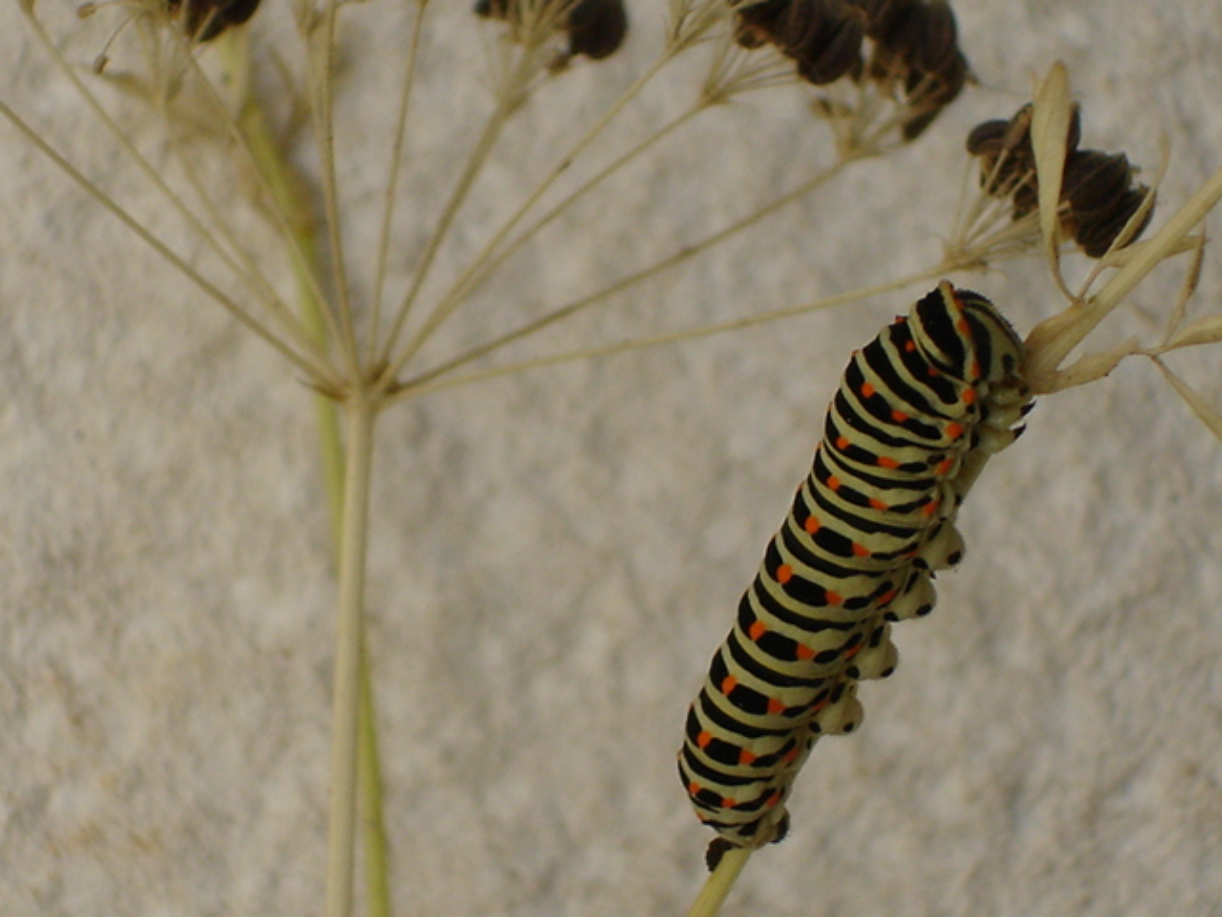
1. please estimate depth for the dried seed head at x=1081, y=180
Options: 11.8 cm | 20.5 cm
11.8 cm
